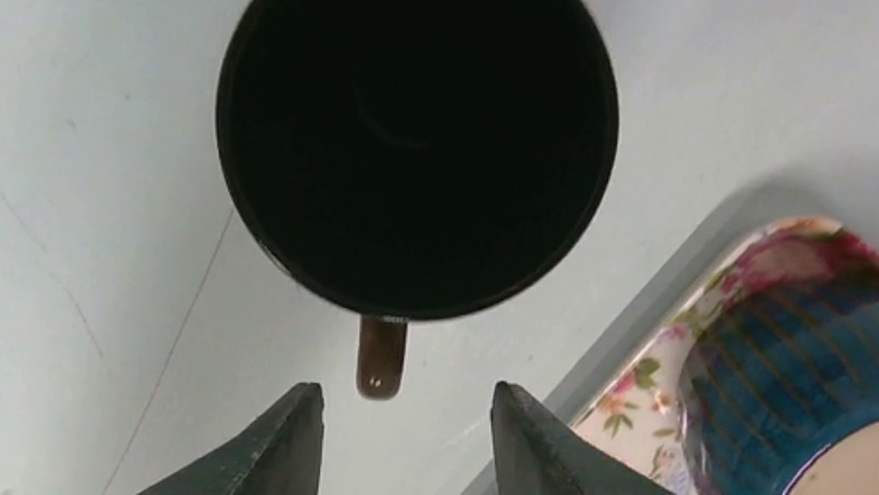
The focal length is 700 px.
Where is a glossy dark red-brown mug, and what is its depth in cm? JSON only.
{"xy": [417, 111], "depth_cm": 19.3}
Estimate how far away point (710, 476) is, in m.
0.197
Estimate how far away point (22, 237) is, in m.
0.215
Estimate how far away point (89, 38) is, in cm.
18.9
